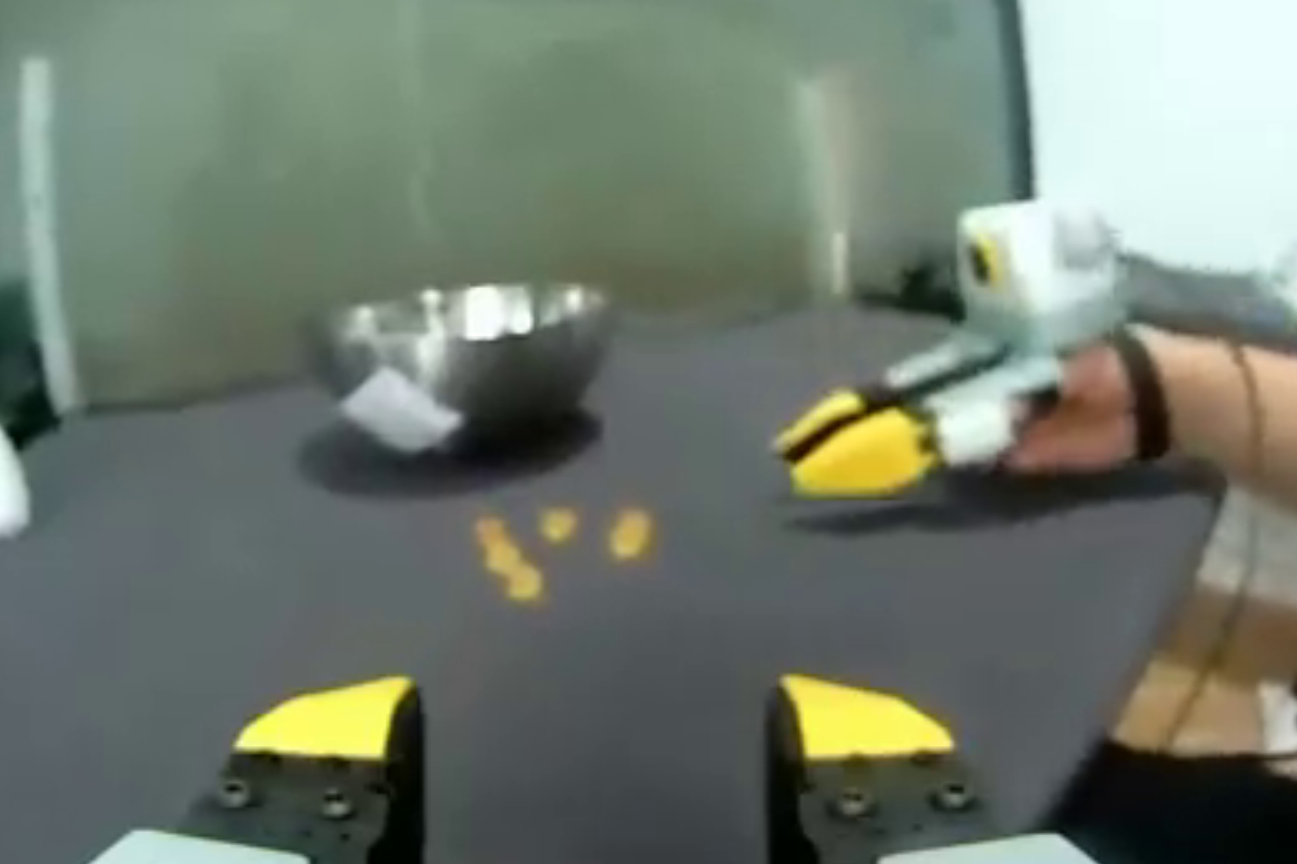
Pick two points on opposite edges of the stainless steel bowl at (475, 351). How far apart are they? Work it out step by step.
Physical size ≈ 17.4 cm
Edges: (311, 365), (598, 365)
Size in pixels = 598 - 311 = 287 px
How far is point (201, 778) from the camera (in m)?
0.163
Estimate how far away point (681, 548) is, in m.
0.307
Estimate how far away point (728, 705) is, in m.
0.202
